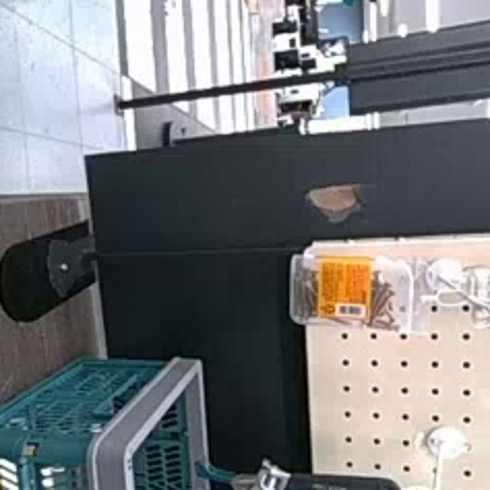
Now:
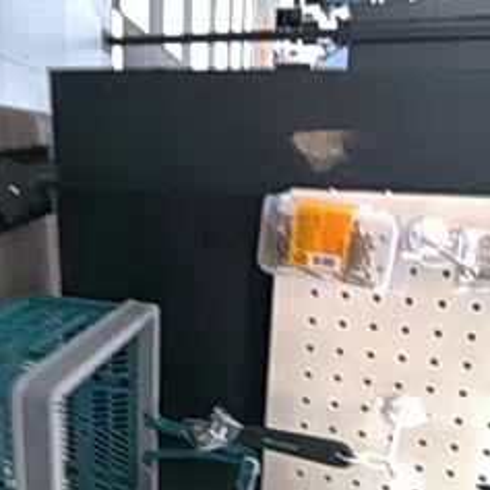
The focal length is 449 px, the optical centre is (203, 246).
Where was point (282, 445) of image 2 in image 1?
[331, 489]
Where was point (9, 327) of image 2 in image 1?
[70, 393]
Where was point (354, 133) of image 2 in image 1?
[364, 186]
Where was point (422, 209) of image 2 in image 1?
[435, 251]
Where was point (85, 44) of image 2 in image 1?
[99, 110]
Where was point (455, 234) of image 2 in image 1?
[467, 274]
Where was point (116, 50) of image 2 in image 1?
[128, 113]
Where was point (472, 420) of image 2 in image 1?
out of view
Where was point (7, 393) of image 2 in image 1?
[82, 456]
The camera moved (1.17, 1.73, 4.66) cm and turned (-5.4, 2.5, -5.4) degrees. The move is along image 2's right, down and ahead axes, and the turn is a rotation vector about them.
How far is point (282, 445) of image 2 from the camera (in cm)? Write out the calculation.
In image 1: (331, 489)
Lens distortion: small
Without the rotation = (331, 489) rotated by (5.4, -2.5, 5.4) degrees = (285, 444)
Disparity in x = 285 - 282 = 3 px, too small to triangulate
Estimated depth: about 38.2 cm
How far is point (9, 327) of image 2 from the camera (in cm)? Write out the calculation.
In image 1: (70, 393)
Lens distortion: small
Without the rotation = (70, 393) rotated by (5.4, -2.5, 5.4) degrees = (41, 335)
Disparity in x = 41 - 9 = 32 px
Pixels from centre = 41 - 203 = -162 px
Depth = (focal length * move right - pixels from centre * move ahead) / disparity = (449 * 1.17 - (-162) * 4.66) / 32 = (525.33 - (-754.92)) / 32 = 1280.25 / 32 = 40.0 cm
